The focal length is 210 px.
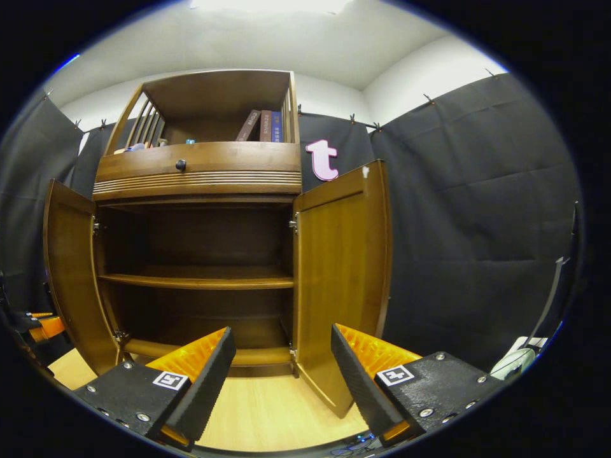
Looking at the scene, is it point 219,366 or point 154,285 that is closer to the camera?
point 219,366

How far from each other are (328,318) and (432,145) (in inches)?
45.19

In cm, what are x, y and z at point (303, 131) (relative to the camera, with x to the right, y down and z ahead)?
(0.9, -71.6, 118.6)

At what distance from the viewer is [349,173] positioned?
0.893ft

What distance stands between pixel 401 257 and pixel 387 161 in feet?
2.396

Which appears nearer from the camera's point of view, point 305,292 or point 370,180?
point 370,180

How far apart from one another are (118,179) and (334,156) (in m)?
1.170

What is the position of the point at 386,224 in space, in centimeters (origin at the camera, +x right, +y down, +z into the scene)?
(9.3, -0.7, 22.2)

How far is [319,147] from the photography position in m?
1.188

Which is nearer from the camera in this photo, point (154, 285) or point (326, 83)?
point (154, 285)

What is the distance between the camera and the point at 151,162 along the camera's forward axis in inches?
15.38

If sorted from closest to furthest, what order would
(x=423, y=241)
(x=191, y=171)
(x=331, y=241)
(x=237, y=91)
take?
(x=331, y=241)
(x=191, y=171)
(x=237, y=91)
(x=423, y=241)

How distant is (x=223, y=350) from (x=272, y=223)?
0.823 m

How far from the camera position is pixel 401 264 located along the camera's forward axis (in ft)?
3.663

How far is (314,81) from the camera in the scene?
191.5 cm

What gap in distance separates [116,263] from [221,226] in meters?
0.482

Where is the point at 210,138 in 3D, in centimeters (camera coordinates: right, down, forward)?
(-45.0, -51.7, 84.0)

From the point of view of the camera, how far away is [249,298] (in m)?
0.876

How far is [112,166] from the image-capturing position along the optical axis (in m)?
0.343

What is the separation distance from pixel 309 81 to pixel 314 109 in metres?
0.621

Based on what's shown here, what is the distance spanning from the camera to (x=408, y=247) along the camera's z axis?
1088mm

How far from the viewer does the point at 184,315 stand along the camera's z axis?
76.7 centimetres

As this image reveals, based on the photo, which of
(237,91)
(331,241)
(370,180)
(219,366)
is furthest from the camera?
(237,91)
